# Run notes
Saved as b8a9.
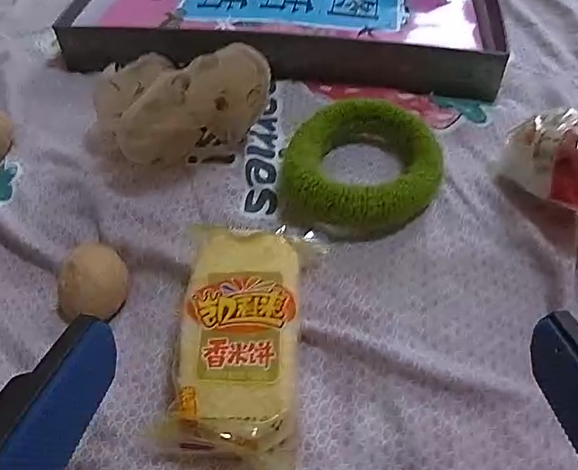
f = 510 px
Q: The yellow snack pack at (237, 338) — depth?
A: 163 mm.
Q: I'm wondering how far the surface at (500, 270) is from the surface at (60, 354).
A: 176 mm.
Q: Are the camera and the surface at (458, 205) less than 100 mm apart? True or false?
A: False.
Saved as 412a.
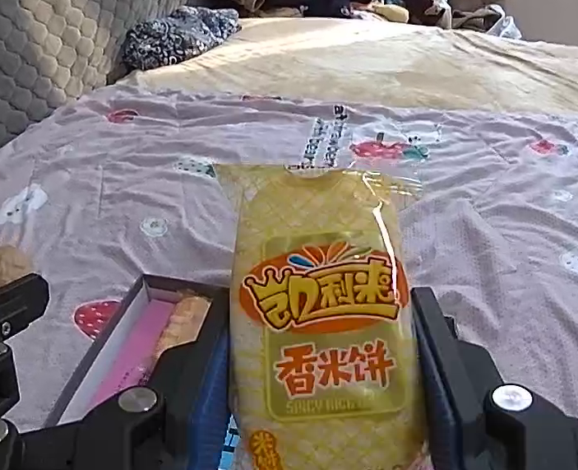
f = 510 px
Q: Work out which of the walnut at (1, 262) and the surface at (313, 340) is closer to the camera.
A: The surface at (313, 340).
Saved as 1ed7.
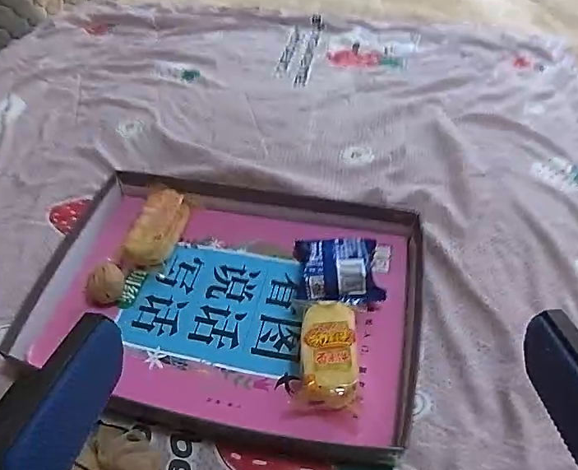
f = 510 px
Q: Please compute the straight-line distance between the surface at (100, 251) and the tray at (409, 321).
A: 281 mm.
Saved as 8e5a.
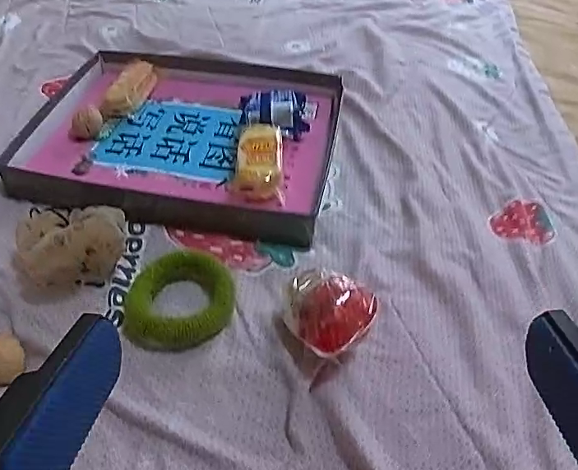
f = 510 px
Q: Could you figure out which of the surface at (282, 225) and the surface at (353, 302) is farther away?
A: The surface at (282, 225).
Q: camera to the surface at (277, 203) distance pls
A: 433 mm.
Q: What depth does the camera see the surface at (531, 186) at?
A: 458 mm.
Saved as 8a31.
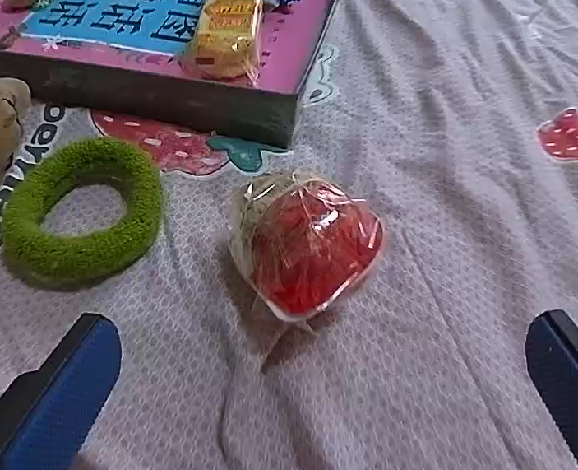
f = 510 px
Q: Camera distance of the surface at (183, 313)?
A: 200 mm.
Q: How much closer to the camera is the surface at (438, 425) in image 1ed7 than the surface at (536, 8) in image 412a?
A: 1949 mm.
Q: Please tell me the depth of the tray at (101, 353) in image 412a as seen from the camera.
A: 424 mm.
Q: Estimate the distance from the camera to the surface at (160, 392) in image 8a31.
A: 180 mm.
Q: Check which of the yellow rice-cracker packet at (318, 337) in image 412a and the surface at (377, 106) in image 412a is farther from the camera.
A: The surface at (377, 106) in image 412a.
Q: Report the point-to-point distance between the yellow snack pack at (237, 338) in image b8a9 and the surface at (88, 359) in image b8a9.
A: 67 mm.
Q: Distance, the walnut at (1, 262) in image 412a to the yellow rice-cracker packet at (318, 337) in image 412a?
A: 160 mm.
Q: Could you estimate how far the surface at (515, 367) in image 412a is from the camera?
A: 411 mm.
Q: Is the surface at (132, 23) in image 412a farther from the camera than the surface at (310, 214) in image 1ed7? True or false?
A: True.
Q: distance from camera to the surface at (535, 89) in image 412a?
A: 1009 mm.
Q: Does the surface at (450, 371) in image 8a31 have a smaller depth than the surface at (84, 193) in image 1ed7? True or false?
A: True.
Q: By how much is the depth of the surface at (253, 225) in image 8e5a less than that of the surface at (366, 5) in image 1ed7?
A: 546 mm.
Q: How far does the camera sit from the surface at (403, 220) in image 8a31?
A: 238 mm.
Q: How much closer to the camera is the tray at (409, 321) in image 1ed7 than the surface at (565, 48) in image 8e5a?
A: 344 mm.
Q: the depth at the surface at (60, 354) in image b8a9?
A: 95 mm.
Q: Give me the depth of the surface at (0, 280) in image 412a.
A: 190 mm.
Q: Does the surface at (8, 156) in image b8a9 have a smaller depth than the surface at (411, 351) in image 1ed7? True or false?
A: True.
